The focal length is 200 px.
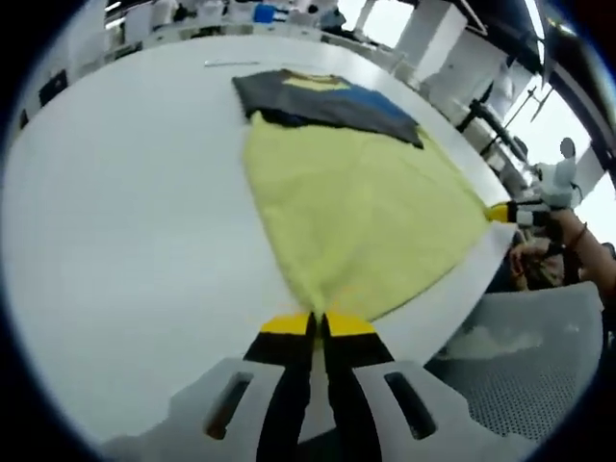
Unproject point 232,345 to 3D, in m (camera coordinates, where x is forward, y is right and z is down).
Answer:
(0.095, -0.047, 0.067)

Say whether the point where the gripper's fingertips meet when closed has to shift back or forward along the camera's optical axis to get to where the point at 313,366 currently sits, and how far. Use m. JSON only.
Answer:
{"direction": "back", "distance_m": 0.023}

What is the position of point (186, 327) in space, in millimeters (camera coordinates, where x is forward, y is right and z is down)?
(91, -75, 58)

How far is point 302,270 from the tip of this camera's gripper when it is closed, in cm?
2.4

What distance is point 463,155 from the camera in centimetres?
38.5

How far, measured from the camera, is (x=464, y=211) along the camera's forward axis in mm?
240

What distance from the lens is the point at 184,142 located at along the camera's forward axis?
0.525 ft

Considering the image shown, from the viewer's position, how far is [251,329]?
10.3 centimetres

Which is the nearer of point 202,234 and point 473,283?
point 202,234

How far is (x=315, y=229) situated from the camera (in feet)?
0.495

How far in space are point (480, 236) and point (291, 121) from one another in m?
0.300

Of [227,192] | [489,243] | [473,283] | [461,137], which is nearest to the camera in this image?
[227,192]

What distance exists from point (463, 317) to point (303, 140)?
24.7 centimetres

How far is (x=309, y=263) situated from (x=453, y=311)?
0.146m

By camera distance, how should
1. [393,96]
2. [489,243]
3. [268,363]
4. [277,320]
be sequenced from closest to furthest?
[268,363]
[277,320]
[489,243]
[393,96]

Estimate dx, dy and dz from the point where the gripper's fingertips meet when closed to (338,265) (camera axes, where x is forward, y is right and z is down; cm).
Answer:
(1.5, 1.8, -2.4)

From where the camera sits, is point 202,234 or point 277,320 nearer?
point 277,320

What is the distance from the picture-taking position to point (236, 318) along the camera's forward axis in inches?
4.09

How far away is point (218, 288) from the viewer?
11.0 cm

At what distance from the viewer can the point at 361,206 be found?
0.177m

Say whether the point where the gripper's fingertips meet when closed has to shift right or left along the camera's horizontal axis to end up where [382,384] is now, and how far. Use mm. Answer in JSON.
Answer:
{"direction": "right", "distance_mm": 24}

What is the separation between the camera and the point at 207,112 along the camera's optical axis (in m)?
0.194

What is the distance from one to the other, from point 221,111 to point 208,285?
205 millimetres

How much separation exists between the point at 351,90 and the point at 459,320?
0.416 meters

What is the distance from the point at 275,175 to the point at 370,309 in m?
0.128

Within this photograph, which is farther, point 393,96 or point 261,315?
point 393,96

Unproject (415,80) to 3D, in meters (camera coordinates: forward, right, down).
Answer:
(2.874, 1.934, -2.849)
